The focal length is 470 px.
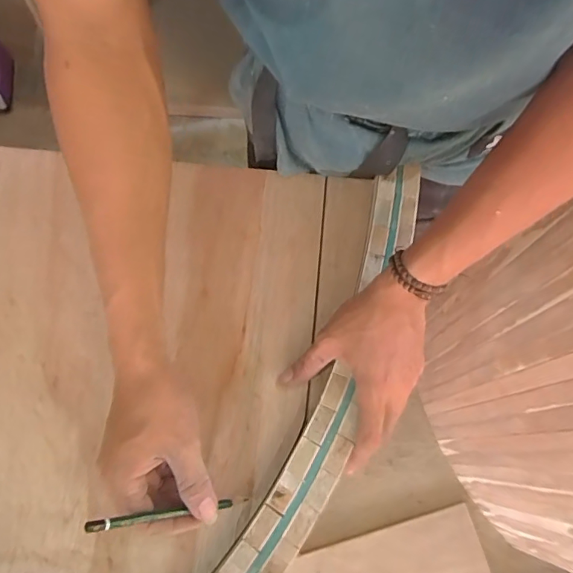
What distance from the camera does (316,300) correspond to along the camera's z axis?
470 mm

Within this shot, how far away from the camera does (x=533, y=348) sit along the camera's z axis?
66.7cm

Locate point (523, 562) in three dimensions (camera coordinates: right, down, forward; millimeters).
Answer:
(582, 678, 1151)

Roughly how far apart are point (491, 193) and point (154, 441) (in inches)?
11.60

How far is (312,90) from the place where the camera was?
0.36 meters

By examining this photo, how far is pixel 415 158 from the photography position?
0.43 meters

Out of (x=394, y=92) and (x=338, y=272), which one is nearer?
(x=394, y=92)

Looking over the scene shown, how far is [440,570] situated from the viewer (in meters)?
1.16

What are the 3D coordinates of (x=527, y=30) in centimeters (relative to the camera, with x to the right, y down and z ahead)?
(11.8, -12.5, 22.9)

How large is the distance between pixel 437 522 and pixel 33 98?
2142 mm

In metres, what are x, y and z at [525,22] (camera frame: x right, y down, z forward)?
(0.115, -0.128, 0.226)

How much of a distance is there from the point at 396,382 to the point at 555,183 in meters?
0.19

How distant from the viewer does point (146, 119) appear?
34.2cm

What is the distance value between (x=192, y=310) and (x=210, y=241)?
0.08 metres

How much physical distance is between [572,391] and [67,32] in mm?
669

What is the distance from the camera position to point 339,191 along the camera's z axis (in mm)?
514

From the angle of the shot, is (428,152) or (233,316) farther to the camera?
(233,316)

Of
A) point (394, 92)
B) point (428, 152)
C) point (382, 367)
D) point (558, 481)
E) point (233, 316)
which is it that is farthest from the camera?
point (558, 481)

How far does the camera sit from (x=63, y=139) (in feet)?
1.07

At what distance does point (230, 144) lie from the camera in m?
1.62

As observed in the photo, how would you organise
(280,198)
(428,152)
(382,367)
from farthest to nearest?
(280,198)
(428,152)
(382,367)

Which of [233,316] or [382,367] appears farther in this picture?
[233,316]

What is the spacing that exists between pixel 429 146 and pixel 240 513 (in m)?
0.36
